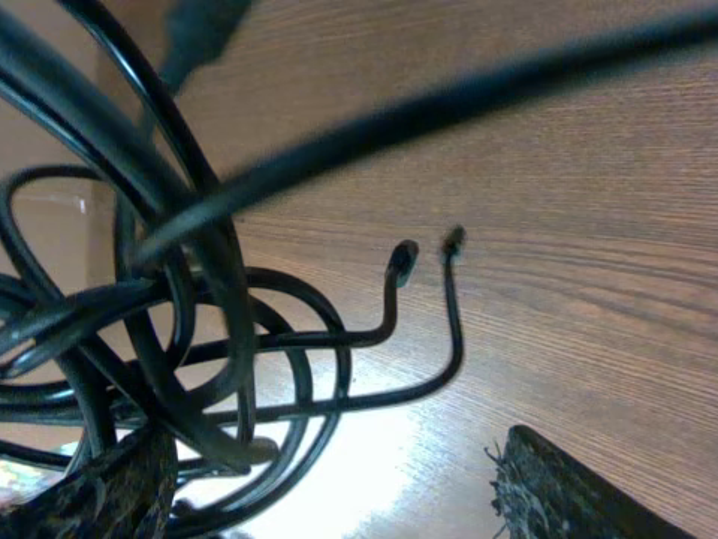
Question: From this vantage point, how far off is the surface at (458, 391)? Use inches.
Answer: 12.1 inches.

Question: Is distance camera to the surface at (62, 258) smaller than 10 inches? (yes/no)
Answer: No.

Question: What's the front-to-back distance from the surface at (524, 385) to the surface at (343, 482), relative to the camera? Use inches.
Answer: 4.0 inches.

Question: Which is farther out, the surface at (697, 339) or the surface at (308, 262)?
Answer: The surface at (308, 262).

Question: What's the distance to the surface at (688, 370) from the camera position? Use inches.
Answer: 8.8 inches.

